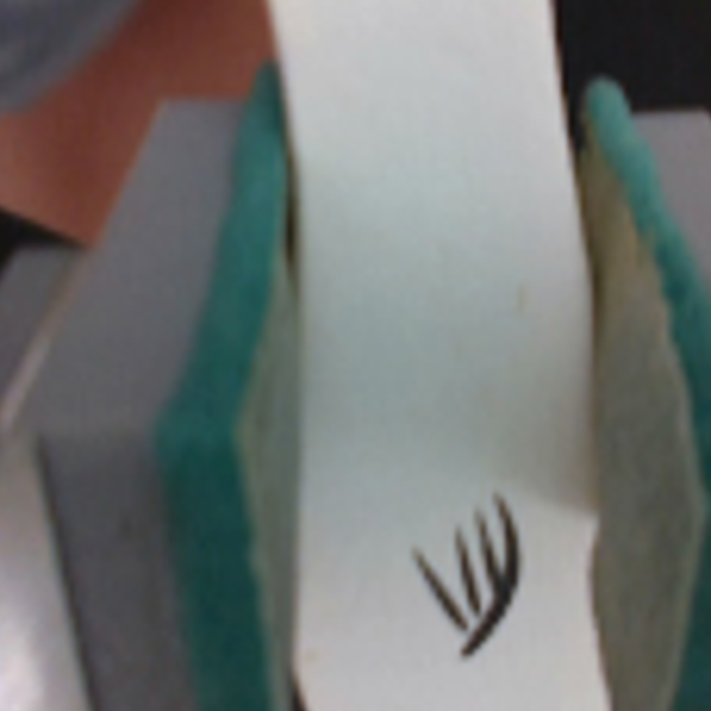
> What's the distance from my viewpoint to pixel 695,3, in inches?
approx. 6.6 inches
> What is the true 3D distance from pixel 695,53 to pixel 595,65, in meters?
approx. 0.023 meters
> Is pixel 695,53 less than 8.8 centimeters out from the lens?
no
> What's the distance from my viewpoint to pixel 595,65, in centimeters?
approx. 17.0 centimeters
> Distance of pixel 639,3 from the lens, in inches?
approx. 6.5 inches
